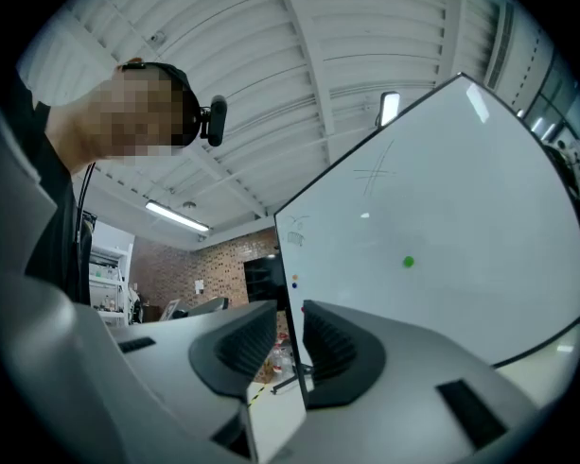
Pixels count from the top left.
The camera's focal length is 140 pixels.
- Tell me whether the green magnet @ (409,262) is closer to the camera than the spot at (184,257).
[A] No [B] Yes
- [B] Yes
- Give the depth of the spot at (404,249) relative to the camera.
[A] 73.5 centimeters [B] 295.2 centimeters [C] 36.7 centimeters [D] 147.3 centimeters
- [C] 36.7 centimeters
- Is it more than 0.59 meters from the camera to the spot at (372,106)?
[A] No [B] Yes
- [B] Yes
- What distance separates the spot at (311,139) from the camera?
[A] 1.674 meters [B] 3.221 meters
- [A] 1.674 meters
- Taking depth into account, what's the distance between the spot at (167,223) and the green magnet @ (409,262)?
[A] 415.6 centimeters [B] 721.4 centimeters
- [A] 415.6 centimeters
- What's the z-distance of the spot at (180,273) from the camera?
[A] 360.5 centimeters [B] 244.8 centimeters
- [A] 360.5 centimeters
